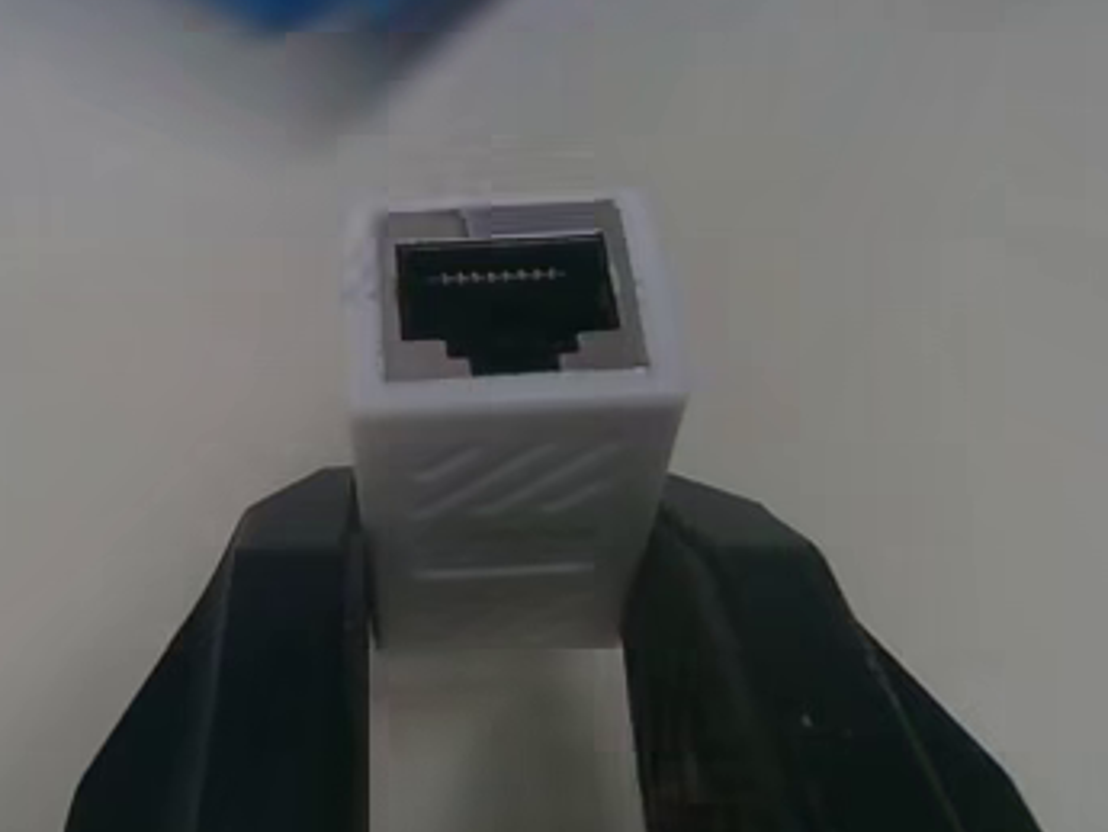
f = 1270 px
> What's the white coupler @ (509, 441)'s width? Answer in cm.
2.0
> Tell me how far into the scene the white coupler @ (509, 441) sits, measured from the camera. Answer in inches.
3.2
